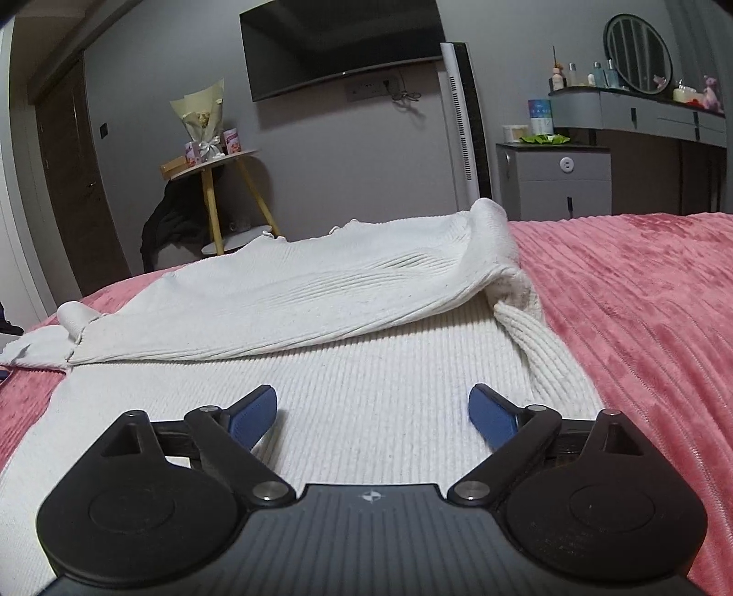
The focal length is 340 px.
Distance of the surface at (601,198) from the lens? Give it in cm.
It's about 103.4cm away.
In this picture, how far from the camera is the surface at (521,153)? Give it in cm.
Depth: 102.8cm.
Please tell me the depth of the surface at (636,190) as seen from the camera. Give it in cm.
Somewhere near 130.2cm.
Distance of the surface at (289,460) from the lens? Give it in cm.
Roughly 12.6cm from the viewpoint.
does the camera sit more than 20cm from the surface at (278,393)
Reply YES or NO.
NO.
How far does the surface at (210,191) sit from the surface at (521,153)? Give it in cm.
About 130.1cm.
